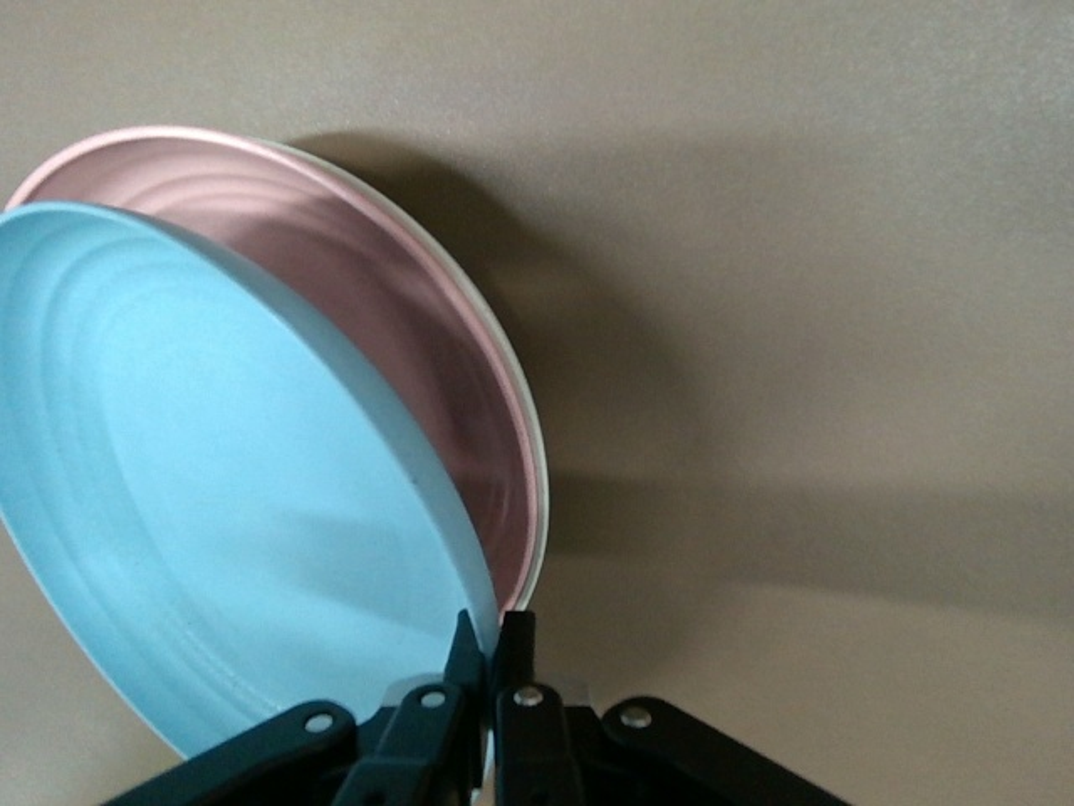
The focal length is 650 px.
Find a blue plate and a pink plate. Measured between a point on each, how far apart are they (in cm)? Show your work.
Blue plate: pixel (218, 487), depth ≈ 18.8 cm
Pink plate: pixel (403, 319), depth ≈ 19.4 cm
Gap across the image ≈ 7.2 cm
Depth gap = 19.4 - 18.8 = 0.6 cm
Straight-line distance = √(gap across the image² + depth gap²) = √(7.2² + 0.6²) = 7.2 cm
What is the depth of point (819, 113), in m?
0.155
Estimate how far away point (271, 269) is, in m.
0.196
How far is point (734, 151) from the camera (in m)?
0.165
